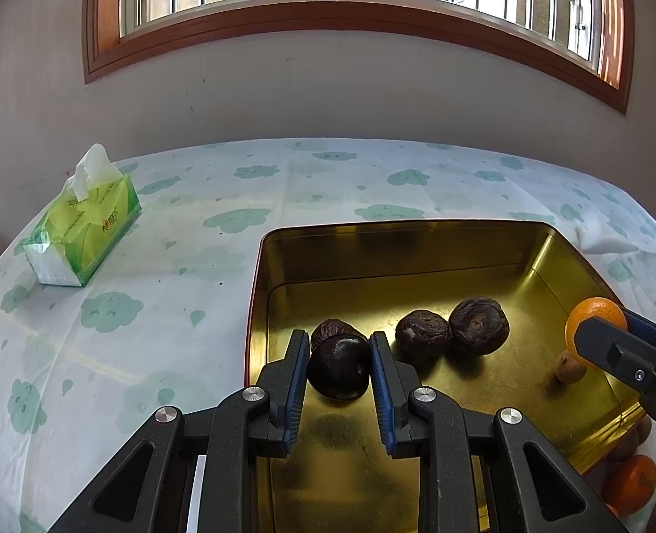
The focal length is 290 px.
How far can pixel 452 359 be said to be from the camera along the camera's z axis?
163 millimetres

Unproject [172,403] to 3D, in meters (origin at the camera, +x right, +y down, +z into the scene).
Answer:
(-0.091, 0.079, 0.137)

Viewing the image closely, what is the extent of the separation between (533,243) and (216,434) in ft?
0.864

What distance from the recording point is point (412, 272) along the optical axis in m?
0.217

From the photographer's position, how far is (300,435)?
5.09 inches

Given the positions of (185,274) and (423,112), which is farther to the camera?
(423,112)

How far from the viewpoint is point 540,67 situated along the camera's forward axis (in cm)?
42.0

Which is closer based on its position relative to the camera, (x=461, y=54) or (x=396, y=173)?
(x=396, y=173)

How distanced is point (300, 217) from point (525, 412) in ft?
0.834

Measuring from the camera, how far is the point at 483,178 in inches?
15.06

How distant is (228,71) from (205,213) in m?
0.416

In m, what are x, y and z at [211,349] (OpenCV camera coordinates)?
(-0.073, 0.052, 0.168)

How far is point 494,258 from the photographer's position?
0.714 ft

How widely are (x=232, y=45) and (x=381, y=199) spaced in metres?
0.487

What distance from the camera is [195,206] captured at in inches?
12.06

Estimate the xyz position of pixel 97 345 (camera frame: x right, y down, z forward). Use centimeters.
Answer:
(-17.2, 5.9, 16.0)

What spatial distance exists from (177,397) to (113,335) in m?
0.080

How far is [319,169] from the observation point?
37.8cm

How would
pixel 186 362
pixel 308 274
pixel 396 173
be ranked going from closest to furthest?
pixel 186 362, pixel 308 274, pixel 396 173

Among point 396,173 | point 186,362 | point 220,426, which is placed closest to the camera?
point 220,426

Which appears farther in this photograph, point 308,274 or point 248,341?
point 308,274

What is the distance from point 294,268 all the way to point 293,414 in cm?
12.7

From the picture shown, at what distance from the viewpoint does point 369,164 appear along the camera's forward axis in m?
0.396
